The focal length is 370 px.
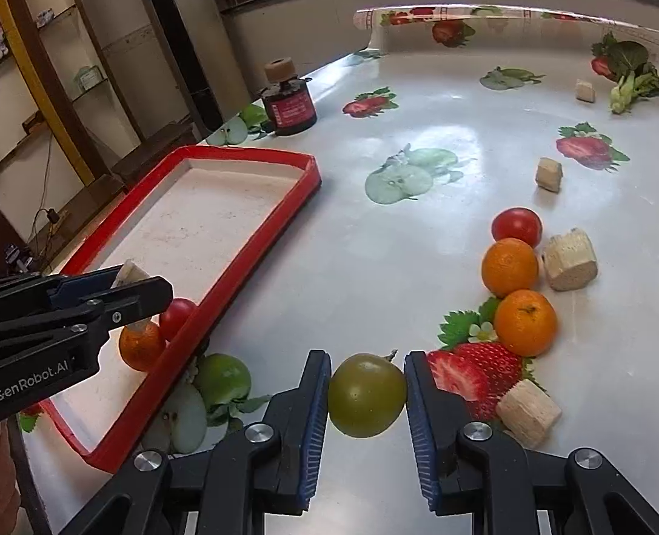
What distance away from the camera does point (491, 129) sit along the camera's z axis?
13.19 inches

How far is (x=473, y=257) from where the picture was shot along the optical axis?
0.235 meters

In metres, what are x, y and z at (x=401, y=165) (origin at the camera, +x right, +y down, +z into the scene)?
(0.065, -0.094, 0.329)

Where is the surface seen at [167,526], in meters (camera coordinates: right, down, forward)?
(-0.033, 0.050, 0.055)

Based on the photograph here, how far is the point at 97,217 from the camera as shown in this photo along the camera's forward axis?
1.571m

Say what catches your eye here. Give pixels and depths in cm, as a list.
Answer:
- orange (142,345): 22.5 cm
- small fruit (365,395): 10.7 cm
- red tomato (176,316): 23.7 cm

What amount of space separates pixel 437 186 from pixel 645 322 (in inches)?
7.60

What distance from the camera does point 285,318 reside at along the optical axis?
246mm

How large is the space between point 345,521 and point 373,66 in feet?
1.944

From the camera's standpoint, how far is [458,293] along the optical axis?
0.724ft

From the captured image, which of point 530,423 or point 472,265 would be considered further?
point 472,265

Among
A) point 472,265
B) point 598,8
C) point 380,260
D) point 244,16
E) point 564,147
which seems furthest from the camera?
point 244,16

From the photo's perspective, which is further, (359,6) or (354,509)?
(359,6)

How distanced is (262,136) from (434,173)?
24.7 cm

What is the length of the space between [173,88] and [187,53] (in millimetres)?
404

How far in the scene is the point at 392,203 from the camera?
295 millimetres

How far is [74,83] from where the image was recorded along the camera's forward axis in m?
1.493

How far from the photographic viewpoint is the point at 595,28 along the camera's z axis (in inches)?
13.90
